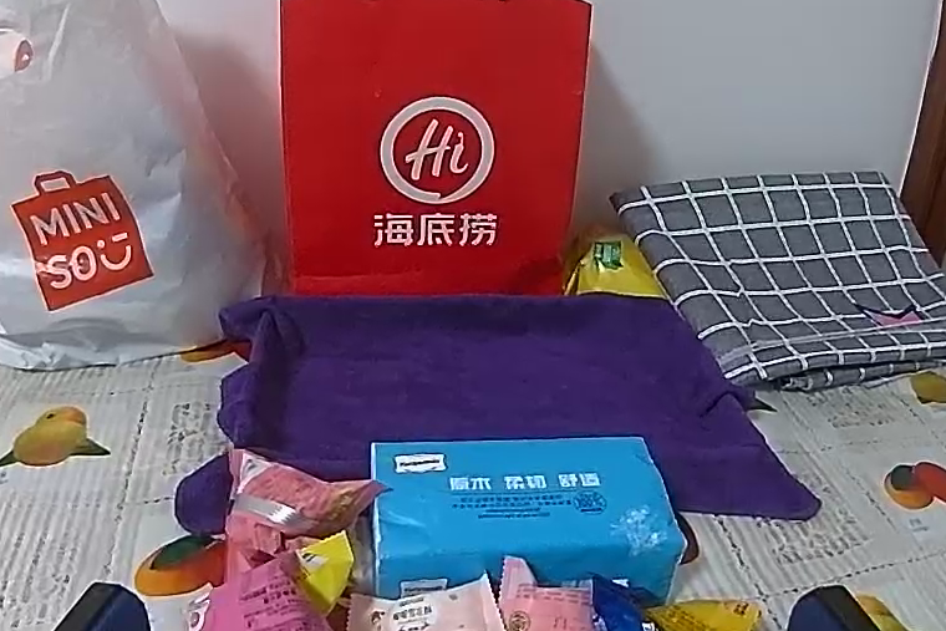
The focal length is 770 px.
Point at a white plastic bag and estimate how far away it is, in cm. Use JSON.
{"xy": [71, 179], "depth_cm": 46.7}
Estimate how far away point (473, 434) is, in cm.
51.4
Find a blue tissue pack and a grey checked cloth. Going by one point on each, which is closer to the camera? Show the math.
Blue tissue pack: at (576, 510), depth ≈ 37.6 cm
Grey checked cloth: at (804, 280), depth ≈ 66.6 cm
Compare the depths: 37.6 < 66.6
Closer to the camera: blue tissue pack
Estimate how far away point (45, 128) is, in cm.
43.5
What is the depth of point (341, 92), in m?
0.52
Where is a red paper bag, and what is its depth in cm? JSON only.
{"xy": [431, 106], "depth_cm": 53.3}
